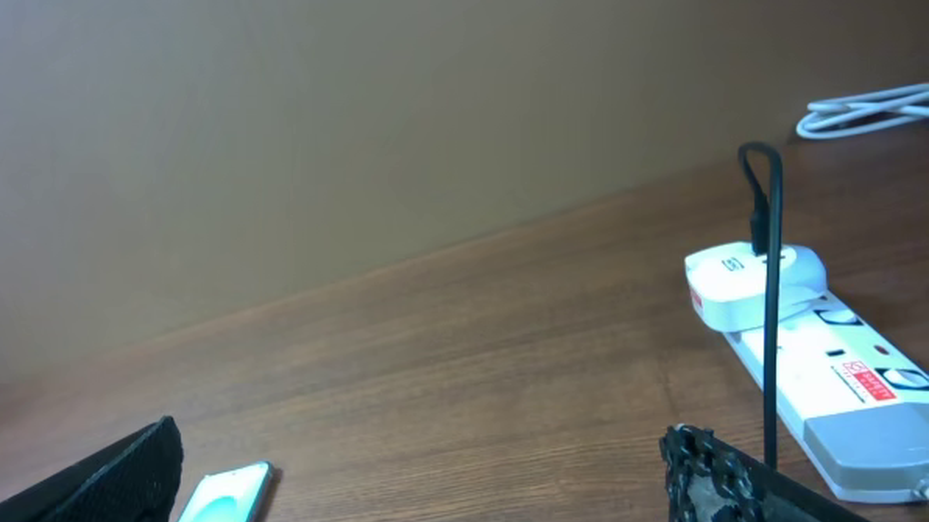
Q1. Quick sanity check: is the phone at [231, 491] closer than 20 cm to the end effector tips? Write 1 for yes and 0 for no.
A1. 0

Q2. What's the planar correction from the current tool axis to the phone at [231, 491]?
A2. left 14.6 cm, then down 24.0 cm

